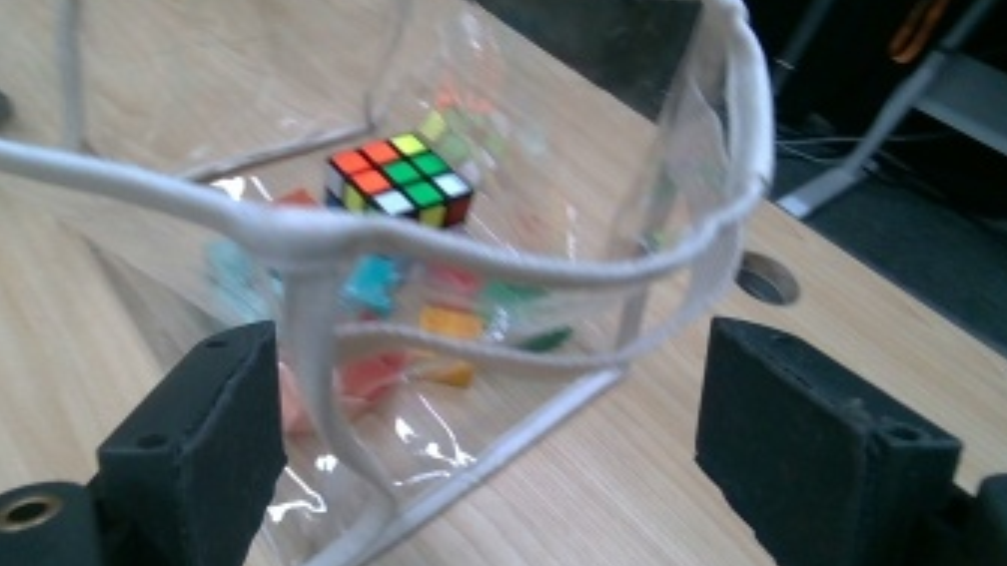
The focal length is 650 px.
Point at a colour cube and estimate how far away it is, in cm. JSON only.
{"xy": [391, 178], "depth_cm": 32.9}
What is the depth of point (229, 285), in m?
0.34
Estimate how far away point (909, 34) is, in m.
1.24
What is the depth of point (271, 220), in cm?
10.9
